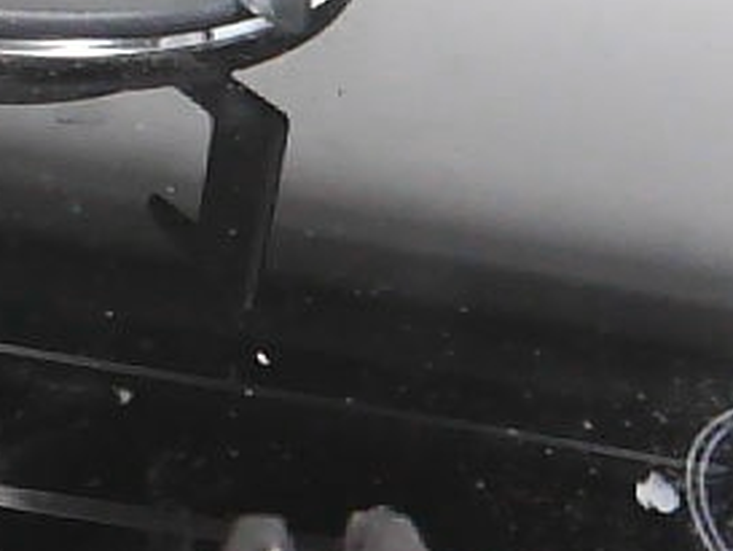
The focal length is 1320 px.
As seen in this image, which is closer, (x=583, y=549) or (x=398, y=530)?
(x=398, y=530)

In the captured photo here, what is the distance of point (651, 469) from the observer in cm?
19.0

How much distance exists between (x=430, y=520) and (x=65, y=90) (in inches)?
4.61

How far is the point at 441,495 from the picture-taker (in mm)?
178

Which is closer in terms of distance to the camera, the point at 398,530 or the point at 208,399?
the point at 398,530

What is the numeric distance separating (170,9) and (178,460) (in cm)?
11.2

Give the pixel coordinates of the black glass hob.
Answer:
[6,536]

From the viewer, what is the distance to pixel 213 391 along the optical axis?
0.19 metres

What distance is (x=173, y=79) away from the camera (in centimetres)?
25.5

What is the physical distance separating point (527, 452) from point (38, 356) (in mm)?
70

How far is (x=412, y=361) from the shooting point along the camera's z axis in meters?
0.20

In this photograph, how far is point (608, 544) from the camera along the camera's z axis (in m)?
0.18

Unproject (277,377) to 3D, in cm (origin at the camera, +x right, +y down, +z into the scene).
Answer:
(-1.3, 1.5, 19.2)

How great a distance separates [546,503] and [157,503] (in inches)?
2.06

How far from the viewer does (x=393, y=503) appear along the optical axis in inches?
6.88

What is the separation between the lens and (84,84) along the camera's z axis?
0.25 metres

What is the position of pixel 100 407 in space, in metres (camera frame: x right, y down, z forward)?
(-0.036, 0.018, 0.180)
